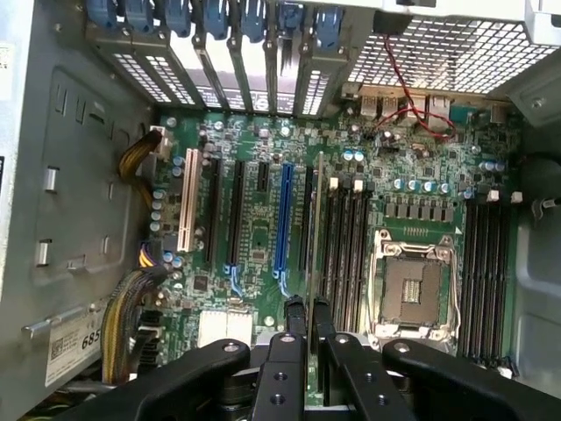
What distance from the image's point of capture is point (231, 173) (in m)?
0.30

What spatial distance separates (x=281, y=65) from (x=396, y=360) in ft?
0.58

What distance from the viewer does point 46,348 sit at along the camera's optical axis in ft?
0.61

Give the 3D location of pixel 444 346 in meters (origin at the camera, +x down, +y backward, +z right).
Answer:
(0.110, -0.287, 0.138)

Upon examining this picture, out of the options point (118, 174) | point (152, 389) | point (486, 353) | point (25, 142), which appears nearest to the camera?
point (152, 389)

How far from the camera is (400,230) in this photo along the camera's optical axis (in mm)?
300

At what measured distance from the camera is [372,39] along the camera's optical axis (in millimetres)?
203

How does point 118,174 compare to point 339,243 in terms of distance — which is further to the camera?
point 339,243

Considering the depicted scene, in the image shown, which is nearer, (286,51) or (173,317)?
(286,51)

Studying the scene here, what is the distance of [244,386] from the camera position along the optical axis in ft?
0.32

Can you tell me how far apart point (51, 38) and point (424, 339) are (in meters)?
0.33

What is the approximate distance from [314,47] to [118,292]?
0.615ft

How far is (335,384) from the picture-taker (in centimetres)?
9.7

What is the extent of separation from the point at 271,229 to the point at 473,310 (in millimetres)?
188

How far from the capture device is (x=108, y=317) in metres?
0.21

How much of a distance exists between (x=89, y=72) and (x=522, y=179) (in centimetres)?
34.3

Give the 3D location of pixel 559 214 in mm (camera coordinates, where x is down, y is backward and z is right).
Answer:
(0, -263, 216)

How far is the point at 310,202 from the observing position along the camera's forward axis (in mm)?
295

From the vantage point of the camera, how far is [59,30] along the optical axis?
0.565 feet

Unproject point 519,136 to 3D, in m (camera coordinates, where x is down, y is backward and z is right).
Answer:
(-0.070, -0.306, 0.215)

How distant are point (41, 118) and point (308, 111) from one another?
0.610ft

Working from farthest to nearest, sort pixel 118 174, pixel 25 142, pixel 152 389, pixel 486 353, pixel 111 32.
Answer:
1. pixel 486 353
2. pixel 118 174
3. pixel 111 32
4. pixel 25 142
5. pixel 152 389

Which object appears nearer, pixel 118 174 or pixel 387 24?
pixel 387 24
